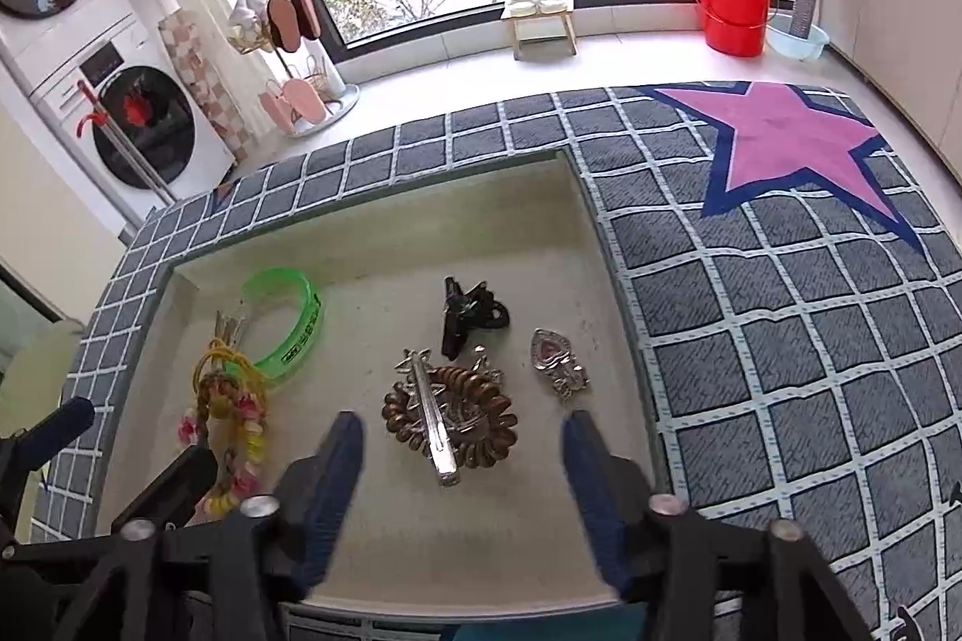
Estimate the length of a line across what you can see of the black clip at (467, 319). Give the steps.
True span ≈ 3.0 cm
Endpoints: (445, 318), (509, 322)
Span in pixels = √((509 − 445)² + (322 − 318)²) = 64 px
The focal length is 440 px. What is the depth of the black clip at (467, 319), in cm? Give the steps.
Depth = focal length × true span ÷ span in pixels = 440 × 3.0 ÷ 64 = 20.6 cm
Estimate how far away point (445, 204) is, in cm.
23.8
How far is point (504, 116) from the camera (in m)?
0.309
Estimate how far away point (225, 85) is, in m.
1.485
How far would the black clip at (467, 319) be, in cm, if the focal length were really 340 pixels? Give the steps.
Depth = focal length × true span ÷ span in pixels = 340 × 3.0 ÷ 64 = 15.9 cm
